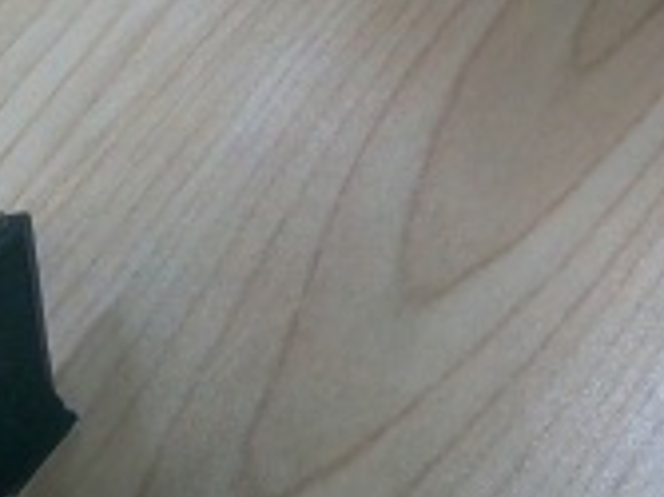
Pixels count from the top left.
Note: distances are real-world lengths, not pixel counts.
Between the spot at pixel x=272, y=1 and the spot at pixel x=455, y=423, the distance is 62 millimetres.
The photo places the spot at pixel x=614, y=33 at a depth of 113 millimetres.
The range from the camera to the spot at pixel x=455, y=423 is 95 millimetres.
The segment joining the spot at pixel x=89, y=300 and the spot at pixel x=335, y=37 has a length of 46 millimetres.
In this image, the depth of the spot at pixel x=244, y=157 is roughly 109 millimetres.
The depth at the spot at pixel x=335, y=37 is 115 millimetres.
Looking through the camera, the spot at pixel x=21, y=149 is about 111 millimetres away.
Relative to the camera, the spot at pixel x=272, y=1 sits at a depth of 118 millimetres.
